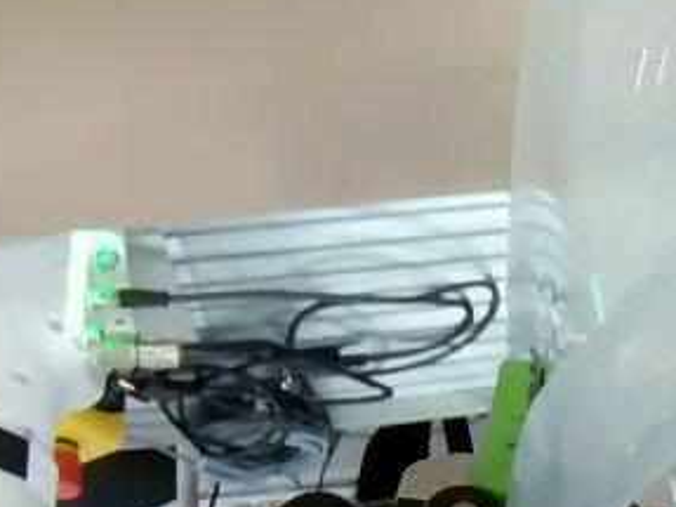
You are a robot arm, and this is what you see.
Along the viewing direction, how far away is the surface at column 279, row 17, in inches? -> 12 in
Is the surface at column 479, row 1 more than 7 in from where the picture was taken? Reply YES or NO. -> YES
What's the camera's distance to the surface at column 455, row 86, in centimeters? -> 32 cm
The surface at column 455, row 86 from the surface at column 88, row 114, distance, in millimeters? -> 144 mm
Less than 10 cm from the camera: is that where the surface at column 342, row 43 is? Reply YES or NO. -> NO
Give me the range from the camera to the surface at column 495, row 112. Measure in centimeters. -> 34 cm
